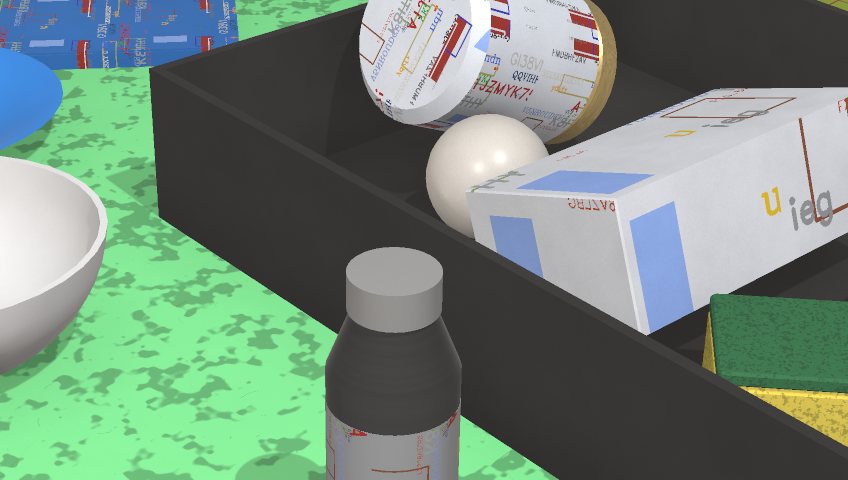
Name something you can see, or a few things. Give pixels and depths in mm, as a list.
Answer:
- box [677, 202]: 658 mm

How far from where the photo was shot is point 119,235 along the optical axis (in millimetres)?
778

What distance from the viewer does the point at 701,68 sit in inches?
35.77

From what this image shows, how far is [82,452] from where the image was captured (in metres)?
0.63

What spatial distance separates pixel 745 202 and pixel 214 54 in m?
0.25

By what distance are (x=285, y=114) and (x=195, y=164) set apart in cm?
7.6

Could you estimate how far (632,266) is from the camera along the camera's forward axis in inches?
25.37

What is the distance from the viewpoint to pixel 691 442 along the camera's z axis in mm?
564

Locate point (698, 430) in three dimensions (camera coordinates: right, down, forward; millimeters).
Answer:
(90, 62, 560)

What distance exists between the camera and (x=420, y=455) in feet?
1.76

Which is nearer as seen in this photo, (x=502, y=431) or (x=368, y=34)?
(x=502, y=431)

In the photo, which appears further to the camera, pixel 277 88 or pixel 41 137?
pixel 41 137

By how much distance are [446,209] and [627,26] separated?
0.781 ft

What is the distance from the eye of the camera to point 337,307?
2.303ft

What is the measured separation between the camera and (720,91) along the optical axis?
0.79 meters

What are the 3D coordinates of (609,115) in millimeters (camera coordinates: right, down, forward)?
(97, -65, 892)

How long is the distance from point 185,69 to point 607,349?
274mm

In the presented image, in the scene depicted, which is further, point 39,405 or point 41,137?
point 41,137
